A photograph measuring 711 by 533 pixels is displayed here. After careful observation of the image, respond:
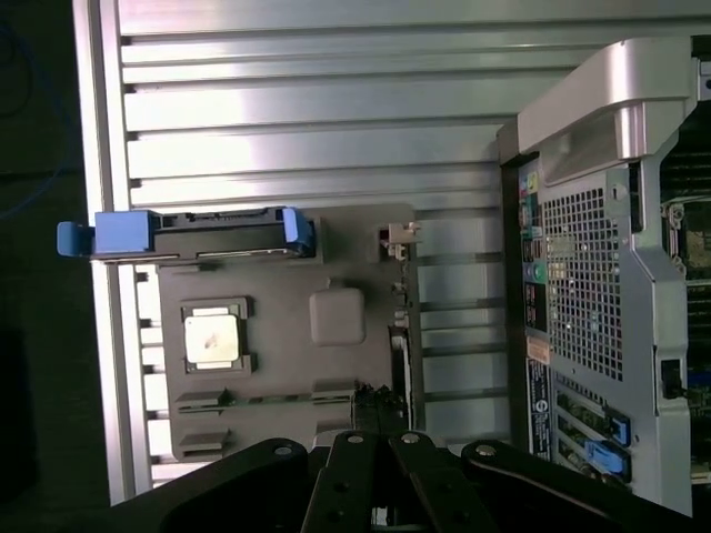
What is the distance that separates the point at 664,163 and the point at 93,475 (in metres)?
1.50

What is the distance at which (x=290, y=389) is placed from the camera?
1.221 feet

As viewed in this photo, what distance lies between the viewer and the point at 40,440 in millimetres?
1242

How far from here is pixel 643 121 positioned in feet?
0.70

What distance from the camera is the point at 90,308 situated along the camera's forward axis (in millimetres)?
1230

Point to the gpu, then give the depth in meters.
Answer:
(402, 333), 0.301 meters

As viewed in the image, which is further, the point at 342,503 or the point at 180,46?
the point at 180,46

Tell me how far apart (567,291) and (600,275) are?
0.138 feet

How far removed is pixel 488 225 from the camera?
381mm

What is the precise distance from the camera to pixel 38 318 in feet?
4.04

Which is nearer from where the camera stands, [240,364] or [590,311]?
[590,311]

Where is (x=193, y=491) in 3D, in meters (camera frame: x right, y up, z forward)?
(-0.031, -0.043, 0.084)

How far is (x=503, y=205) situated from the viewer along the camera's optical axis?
1.188 feet

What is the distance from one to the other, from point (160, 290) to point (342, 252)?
156 mm

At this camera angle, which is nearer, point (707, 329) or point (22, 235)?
point (707, 329)

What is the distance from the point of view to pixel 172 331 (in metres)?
0.36

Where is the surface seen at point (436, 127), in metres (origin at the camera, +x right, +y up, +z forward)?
(0.070, 0.125, 0.376)

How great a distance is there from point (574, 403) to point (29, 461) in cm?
150.6
